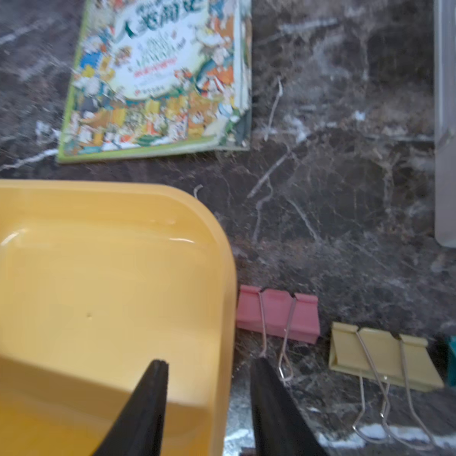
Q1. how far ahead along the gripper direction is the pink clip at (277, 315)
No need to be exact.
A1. Around 6 centimetres.

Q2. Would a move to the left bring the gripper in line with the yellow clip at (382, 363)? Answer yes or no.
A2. No.

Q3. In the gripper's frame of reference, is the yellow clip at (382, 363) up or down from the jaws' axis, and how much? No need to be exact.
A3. Down 4 centimetres.

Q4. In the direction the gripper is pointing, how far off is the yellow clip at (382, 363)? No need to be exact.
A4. Around 3 centimetres.

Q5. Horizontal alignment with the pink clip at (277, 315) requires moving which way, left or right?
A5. Right.

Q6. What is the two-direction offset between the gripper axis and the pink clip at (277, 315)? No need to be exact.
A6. Right 4 centimetres, down 3 centimetres.

